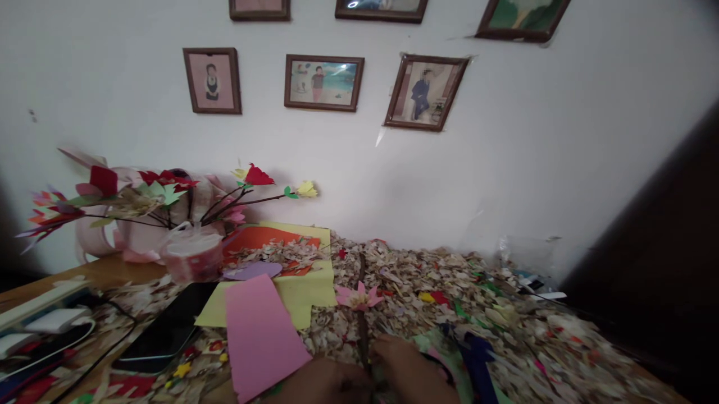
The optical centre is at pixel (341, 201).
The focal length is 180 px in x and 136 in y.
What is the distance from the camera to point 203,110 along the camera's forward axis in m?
0.518

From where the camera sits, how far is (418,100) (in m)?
0.447

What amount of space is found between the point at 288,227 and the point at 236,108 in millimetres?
501

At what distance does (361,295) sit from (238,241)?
421mm

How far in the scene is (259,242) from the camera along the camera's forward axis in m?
0.568

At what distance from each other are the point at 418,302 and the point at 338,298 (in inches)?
7.55

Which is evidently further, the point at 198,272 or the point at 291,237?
the point at 291,237

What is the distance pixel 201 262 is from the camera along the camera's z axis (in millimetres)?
379

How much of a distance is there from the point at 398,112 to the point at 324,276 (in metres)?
0.581

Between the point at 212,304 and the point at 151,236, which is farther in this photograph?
the point at 151,236

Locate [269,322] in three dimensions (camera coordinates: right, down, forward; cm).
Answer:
(-12.9, 28.9, 32.1)

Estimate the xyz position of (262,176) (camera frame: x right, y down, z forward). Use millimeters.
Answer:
(-201, -85, 455)

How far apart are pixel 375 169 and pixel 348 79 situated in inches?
11.99

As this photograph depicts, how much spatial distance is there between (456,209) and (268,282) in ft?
1.898

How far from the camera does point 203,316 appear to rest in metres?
0.310

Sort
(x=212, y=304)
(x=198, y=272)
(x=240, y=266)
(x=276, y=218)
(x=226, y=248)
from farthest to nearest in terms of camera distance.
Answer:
1. (x=276, y=218)
2. (x=226, y=248)
3. (x=240, y=266)
4. (x=198, y=272)
5. (x=212, y=304)

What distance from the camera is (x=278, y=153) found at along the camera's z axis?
59.3cm

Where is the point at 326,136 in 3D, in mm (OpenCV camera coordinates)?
(-41, -255, 527)

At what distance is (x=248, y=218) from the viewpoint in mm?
629

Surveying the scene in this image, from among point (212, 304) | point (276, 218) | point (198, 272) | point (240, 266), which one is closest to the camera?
point (212, 304)

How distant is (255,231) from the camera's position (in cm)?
60.6

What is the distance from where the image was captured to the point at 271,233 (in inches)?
23.94
